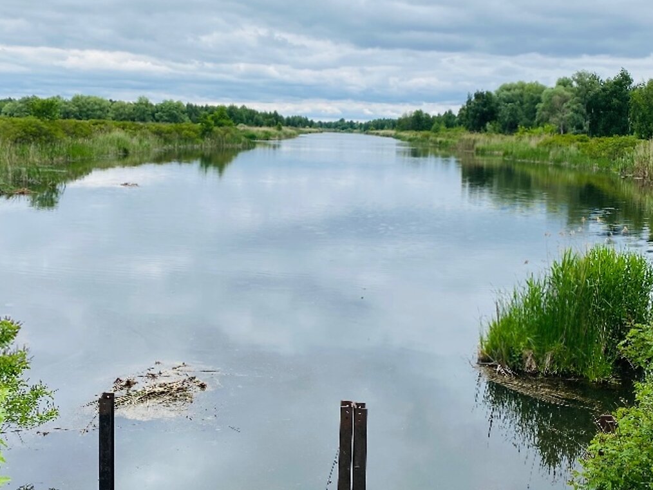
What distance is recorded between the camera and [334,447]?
867 centimetres

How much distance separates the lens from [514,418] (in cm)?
983

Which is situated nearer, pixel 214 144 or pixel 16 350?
pixel 16 350

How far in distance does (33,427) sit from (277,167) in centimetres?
4334

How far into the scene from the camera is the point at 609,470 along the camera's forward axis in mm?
4796

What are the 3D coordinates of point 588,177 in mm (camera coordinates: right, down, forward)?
(15213, -3934, 44005)

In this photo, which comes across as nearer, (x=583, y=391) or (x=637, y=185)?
(x=583, y=391)

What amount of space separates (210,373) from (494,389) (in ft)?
13.1

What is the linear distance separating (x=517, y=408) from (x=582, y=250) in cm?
664

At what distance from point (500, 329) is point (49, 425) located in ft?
20.8

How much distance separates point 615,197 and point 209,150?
4523cm

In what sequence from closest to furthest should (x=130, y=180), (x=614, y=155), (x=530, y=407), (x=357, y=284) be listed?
(x=530, y=407) → (x=357, y=284) → (x=130, y=180) → (x=614, y=155)

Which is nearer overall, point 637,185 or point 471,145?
point 637,185

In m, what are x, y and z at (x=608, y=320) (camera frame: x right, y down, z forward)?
(4.04, 1.07, 10.91)

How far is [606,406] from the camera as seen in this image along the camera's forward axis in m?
9.89

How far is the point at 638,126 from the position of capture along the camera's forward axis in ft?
191

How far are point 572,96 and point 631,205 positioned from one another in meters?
50.4

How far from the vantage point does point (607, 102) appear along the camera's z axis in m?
69.3

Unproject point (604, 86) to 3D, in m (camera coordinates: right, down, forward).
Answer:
(25.53, -14.58, 69.55)

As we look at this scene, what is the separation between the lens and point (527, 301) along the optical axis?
437 inches

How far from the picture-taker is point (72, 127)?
5400cm

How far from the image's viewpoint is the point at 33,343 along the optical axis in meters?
11.9

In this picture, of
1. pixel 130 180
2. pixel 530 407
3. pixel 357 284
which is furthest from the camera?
pixel 130 180
